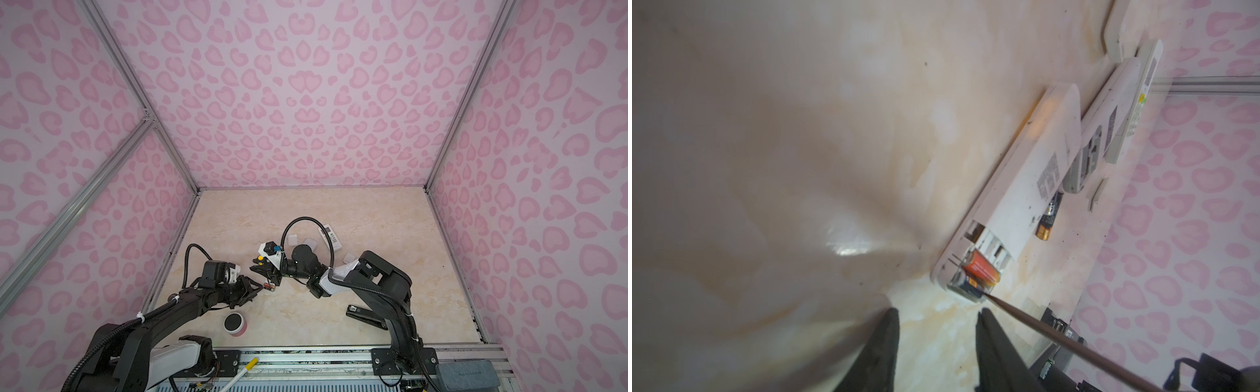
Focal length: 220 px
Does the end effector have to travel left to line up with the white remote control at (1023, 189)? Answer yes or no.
No.
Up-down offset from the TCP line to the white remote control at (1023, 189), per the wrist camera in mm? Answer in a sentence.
To bring the jaws onto the white remote control at (1023, 189) vertically in the wrist view, the gripper should travel 39 mm up.
